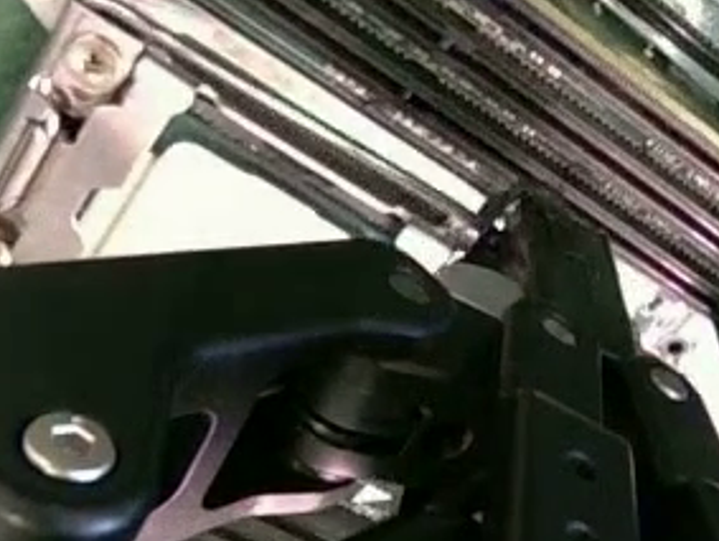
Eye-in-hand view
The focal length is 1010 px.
The distance separating the cpu located at [262, 191] and the point at [481, 405] is roughly 7 cm.
From the camera's viewpoint, the farther of the cpu located at [262, 191] and the point at [494, 448] is the cpu located at [262, 191].
Measured point to point, the point at [301, 496] and the point at [293, 29] are 8 cm apart.
Comparing how far the point at [481, 405] and the point at [410, 207] are from the camera, the farther is the point at [410, 207].
Measured from the camera, the point at [293, 29] is 16 cm away.
Between the point at [301, 496] and the point at [420, 19], the object deeper in the scene is the point at [420, 19].
